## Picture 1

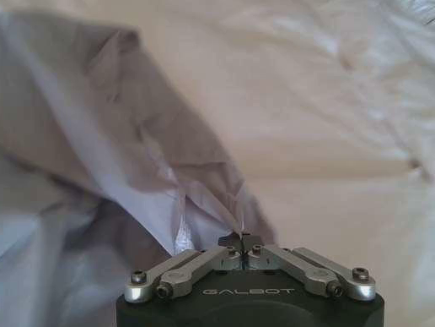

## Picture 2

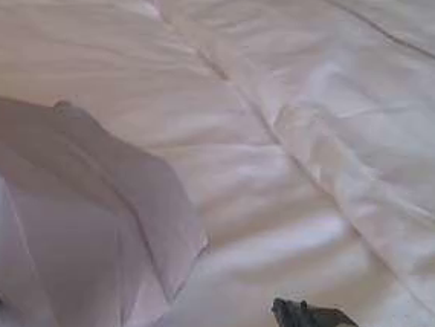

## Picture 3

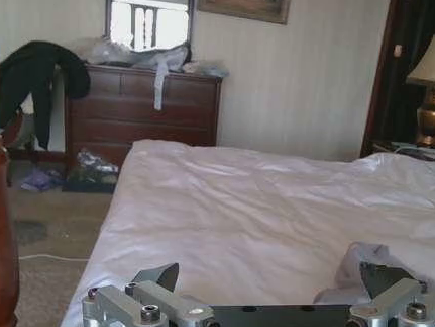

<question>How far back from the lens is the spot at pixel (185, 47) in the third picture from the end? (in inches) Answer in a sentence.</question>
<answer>In camera coordinates, the spot at pixel (185, 47) in the third picture from the end has a depth of 19.0 in.</answer>
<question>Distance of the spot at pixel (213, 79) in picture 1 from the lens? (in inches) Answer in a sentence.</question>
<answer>Seen from the camera, the spot at pixel (213, 79) in picture 1 lies at a depth of 18.2 in.</answer>
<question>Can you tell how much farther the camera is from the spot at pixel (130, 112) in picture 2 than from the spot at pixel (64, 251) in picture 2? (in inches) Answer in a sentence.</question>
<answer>The camera's distance to the spot at pixel (130, 112) in picture 2 is greater than its distance to the spot at pixel (64, 251) in picture 2 by 11.8 in.</answer>
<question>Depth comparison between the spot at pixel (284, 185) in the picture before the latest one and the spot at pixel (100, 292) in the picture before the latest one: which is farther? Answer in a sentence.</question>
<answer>For the spot at pixel (284, 185) in the picture before the latest one versus the spot at pixel (100, 292) in the picture before the latest one, the deeper object is the spot at pixel (284, 185) in the picture before the latest one.</answer>
